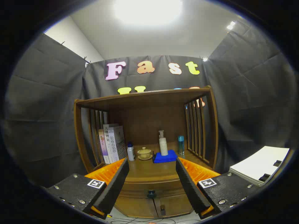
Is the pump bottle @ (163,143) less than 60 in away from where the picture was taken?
Yep.
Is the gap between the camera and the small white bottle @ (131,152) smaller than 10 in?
Nope.
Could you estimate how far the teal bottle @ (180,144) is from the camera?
~22 in.
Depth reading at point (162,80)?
~47 in.
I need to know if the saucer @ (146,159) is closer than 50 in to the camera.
Yep.
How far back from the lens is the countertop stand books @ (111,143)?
~19 in.
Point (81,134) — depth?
~14 in.
